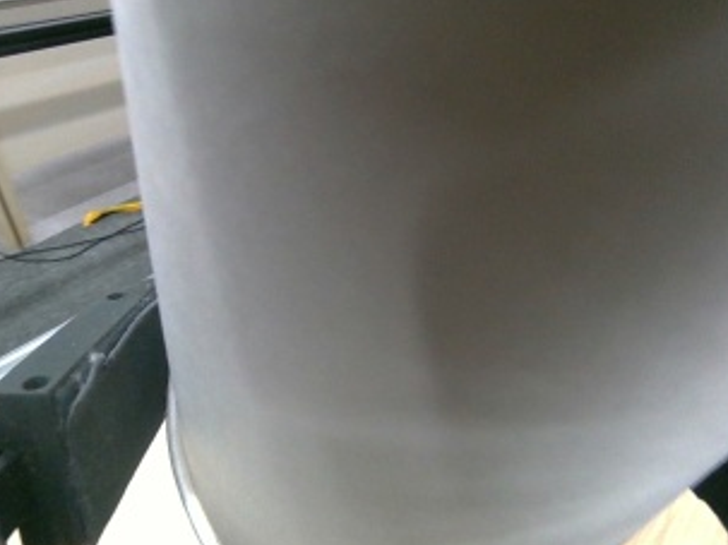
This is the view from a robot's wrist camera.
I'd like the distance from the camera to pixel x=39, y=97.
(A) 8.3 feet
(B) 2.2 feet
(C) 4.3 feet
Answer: C
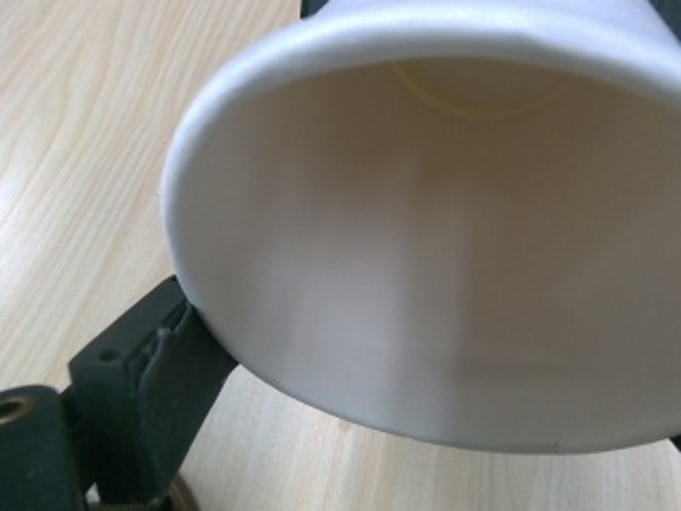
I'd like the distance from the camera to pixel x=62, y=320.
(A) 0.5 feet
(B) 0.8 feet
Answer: B
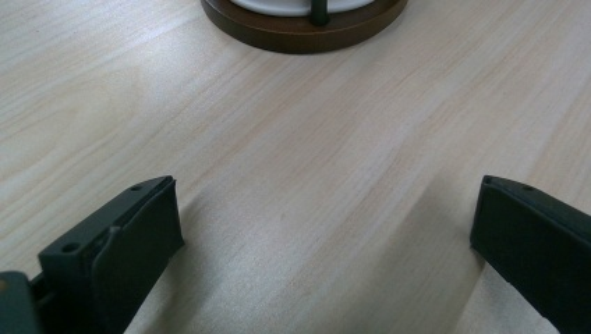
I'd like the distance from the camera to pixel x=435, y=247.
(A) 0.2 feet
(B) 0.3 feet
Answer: B
